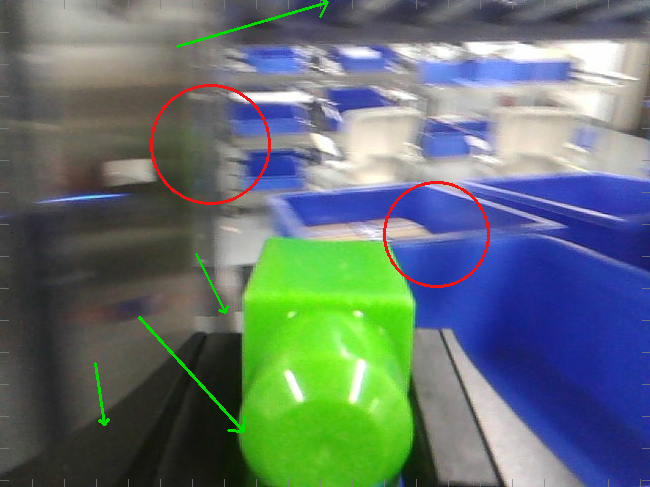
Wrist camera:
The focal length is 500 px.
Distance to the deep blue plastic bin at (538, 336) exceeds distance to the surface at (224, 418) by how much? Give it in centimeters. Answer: 55.1
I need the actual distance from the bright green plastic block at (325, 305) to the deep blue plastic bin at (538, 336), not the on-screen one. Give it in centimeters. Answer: 63.1
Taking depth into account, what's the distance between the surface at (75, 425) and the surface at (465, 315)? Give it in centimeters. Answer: 52.1
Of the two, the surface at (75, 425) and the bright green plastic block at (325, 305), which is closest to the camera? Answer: bright green plastic block at (325, 305)
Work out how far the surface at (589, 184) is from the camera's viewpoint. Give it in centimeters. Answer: 103.9
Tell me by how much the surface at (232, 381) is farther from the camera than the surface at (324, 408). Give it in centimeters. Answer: 2.3
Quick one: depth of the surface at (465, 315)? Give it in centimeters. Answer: 64.5
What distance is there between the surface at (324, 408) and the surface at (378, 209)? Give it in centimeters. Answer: 102.9
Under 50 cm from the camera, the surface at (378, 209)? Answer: Nope
